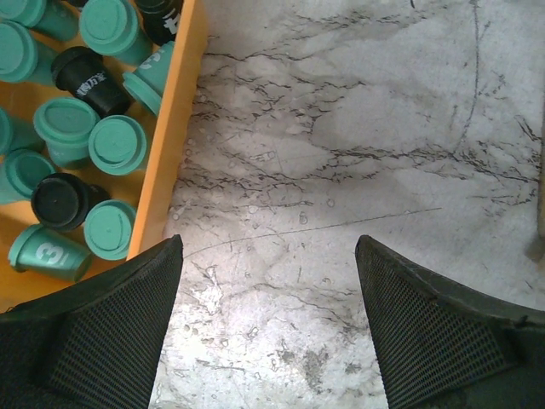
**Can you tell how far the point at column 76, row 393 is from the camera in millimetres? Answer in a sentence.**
Measured from the camera, the point at column 76, row 393 is 72 millimeters away.

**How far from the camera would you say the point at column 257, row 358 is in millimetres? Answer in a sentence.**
Measured from the camera, the point at column 257, row 358 is 242 millimeters away.

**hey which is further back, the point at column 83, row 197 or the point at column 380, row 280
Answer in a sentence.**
Between the point at column 83, row 197 and the point at column 380, row 280, the more distant from the lens is the point at column 83, row 197.

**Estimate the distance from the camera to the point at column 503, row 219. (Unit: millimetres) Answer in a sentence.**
Along the camera's viewing axis, the point at column 503, row 219 is 226 millimeters out.

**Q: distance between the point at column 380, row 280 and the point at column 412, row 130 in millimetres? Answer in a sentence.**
The distance from the point at column 380, row 280 to the point at column 412, row 130 is 152 millimeters.

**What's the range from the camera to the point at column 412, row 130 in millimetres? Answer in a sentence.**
The point at column 412, row 130 appears at a camera distance of 230 millimeters.

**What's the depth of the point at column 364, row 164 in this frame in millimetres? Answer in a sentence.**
The point at column 364, row 164 sits 233 millimeters from the camera.

